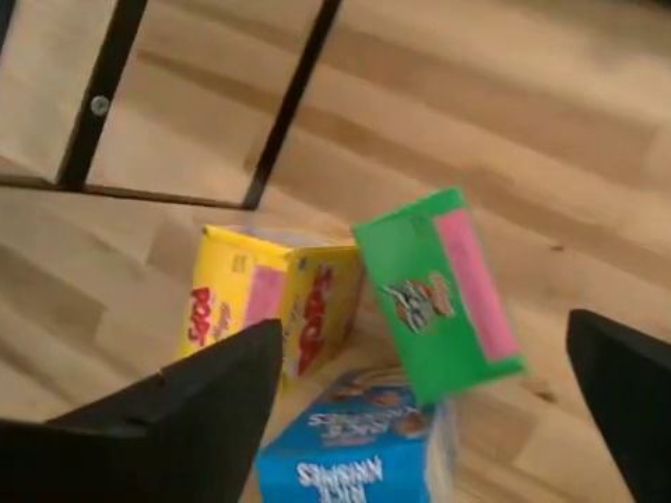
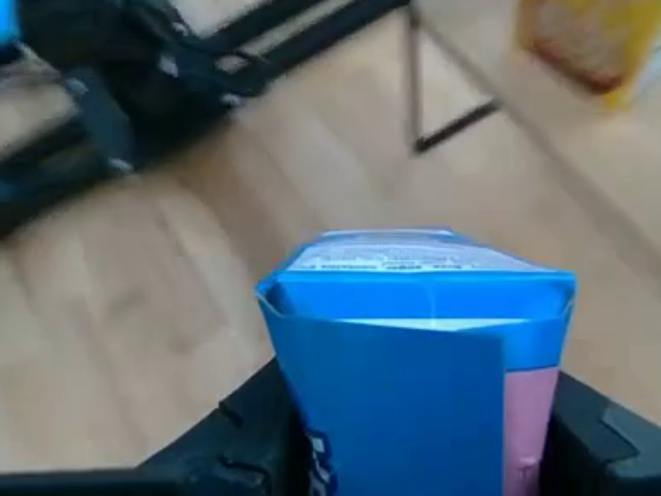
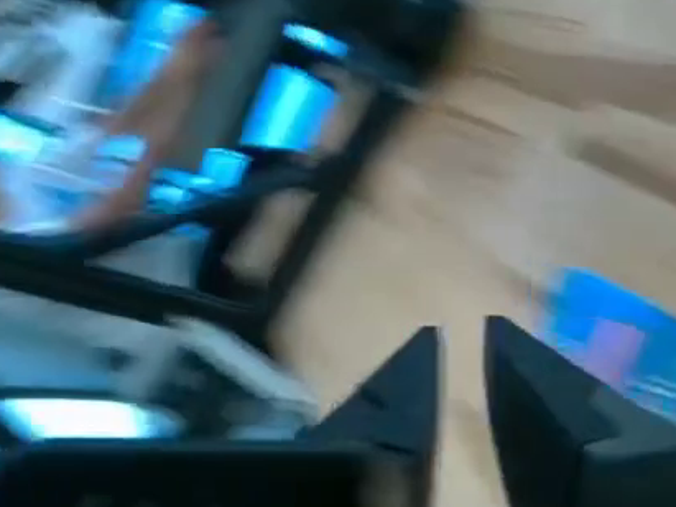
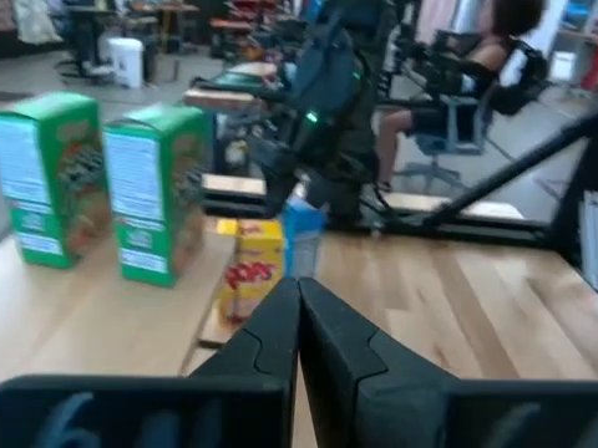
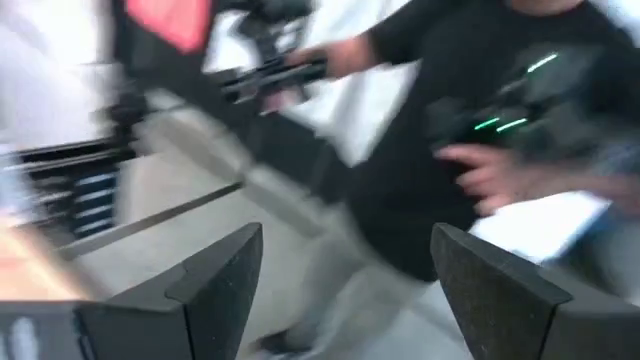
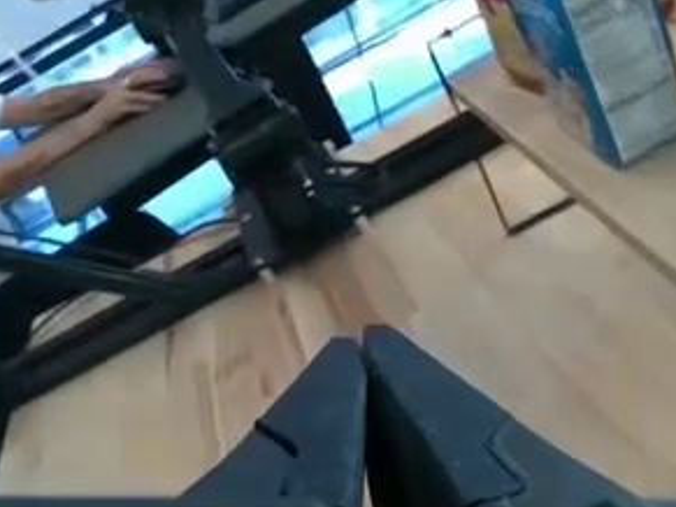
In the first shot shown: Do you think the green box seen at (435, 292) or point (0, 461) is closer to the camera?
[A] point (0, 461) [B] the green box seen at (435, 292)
A
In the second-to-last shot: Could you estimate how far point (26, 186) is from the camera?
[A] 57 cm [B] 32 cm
A
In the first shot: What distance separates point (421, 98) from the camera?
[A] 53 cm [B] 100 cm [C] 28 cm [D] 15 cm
C
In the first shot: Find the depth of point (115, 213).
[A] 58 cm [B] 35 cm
B
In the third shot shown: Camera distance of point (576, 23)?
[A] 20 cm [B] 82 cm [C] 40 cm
C
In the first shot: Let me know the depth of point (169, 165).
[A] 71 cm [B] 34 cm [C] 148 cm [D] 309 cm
B
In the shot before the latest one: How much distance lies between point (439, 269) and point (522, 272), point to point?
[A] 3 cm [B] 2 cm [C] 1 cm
A
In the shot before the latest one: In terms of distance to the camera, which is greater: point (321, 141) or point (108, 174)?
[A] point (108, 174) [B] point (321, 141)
B
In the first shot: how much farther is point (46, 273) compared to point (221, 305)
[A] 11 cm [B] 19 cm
B
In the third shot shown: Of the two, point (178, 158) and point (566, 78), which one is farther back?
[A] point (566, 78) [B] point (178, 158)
B
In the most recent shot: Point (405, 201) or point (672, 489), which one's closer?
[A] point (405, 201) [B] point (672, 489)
B
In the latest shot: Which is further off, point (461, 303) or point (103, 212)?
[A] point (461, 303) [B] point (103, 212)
B
